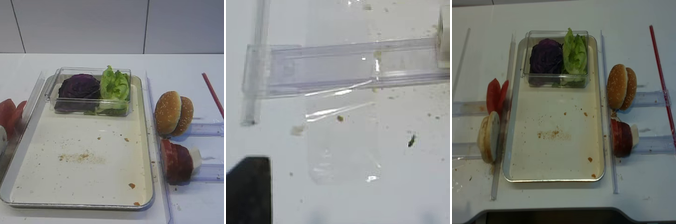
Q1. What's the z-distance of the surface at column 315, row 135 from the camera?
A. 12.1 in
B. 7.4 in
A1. A. 12.1 in

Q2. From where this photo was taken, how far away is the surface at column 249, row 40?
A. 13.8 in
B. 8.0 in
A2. A. 13.8 in

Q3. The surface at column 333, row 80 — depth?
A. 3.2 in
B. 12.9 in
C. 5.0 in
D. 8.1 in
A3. B. 12.9 in

